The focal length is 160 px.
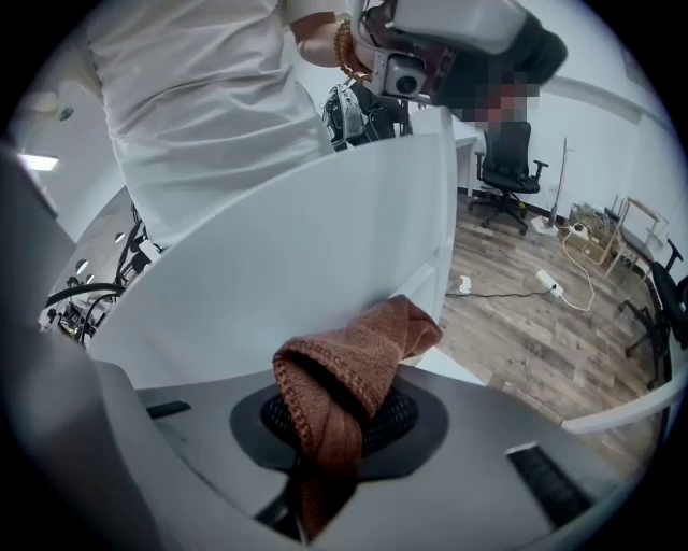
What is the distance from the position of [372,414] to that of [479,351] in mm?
877

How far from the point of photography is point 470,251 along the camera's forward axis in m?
1.018

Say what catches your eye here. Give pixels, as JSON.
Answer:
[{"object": "brown knitted cloth", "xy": [355, 366]}]

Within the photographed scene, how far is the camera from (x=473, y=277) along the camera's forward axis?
86.9 centimetres

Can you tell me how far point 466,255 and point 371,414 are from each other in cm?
129.8

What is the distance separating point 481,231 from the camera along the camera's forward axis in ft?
3.701

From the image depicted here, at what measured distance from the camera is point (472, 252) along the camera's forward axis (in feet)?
3.307

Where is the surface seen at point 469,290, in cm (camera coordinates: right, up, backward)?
(75.0, -9.7, -81.8)

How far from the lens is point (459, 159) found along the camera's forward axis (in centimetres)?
141.3

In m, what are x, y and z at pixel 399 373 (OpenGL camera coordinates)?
(0.031, -0.055, -0.078)

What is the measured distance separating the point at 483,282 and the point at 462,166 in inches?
61.03

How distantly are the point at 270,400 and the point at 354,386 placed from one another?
0.134 feet

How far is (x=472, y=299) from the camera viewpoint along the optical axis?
0.772m

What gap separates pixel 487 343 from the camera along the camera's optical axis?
0.595 m

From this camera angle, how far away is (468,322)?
0.700 m
